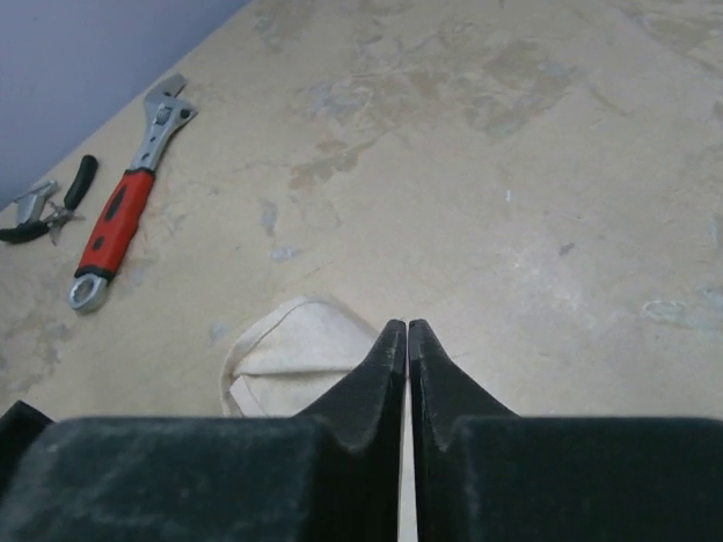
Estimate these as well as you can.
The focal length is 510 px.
Report the depth difference of the surface at x=408, y=57 with respect to the surface at x=520, y=275.
(A) 39mm (B) 72mm (C) 134mm
Answer: C
Looking at this photo, would you say the surface at x=504, y=276 is nearer to the camera than the surface at x=344, y=38?
(A) No (B) Yes
Answer: B
Pick the farther one: the surface at x=128, y=229 or the surface at x=241, y=65.
(A) the surface at x=241, y=65 (B) the surface at x=128, y=229
Answer: A
The surface at x=196, y=147 is how far from the camera?
(A) 470mm (B) 979mm
Answer: A
